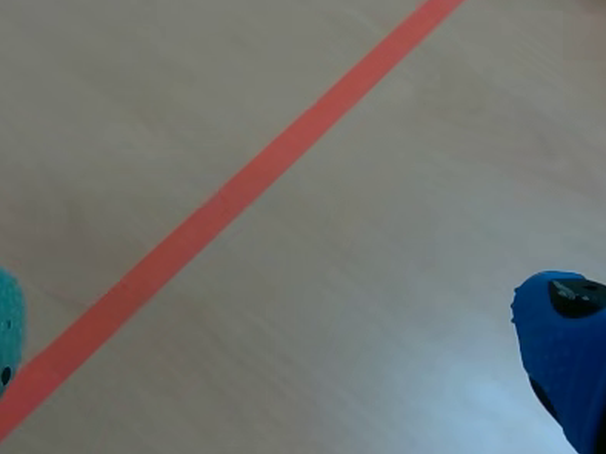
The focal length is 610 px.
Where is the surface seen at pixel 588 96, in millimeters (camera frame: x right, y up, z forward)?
(193, 88, 407)

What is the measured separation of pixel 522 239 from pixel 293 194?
13.7 cm

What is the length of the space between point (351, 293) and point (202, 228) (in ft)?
0.299

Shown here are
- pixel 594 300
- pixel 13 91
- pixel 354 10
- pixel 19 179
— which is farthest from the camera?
pixel 354 10

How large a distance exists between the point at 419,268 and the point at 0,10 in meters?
0.327

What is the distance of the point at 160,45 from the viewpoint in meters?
0.409

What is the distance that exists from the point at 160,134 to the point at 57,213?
0.076 m

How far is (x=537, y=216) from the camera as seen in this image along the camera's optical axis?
0.358m

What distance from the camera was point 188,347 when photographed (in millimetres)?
308

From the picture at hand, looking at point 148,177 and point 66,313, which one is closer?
point 66,313

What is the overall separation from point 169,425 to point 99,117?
0.195 m

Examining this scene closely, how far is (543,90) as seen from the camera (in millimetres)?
407

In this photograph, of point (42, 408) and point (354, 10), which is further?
point (354, 10)

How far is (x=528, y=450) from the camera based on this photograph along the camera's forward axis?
291mm

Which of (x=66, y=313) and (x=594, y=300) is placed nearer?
(x=594, y=300)

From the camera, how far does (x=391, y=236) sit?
0.346 m

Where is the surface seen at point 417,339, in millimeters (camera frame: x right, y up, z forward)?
(61, -60, 316)

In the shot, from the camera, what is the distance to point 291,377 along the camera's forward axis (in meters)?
0.303

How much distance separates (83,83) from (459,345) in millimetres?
279

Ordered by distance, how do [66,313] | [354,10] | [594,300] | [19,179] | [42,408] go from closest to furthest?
[594,300] → [42,408] → [66,313] → [19,179] → [354,10]

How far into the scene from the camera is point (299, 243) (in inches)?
13.40

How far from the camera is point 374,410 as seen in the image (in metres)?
0.297

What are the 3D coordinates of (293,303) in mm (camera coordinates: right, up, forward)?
(-5, -42, 323)
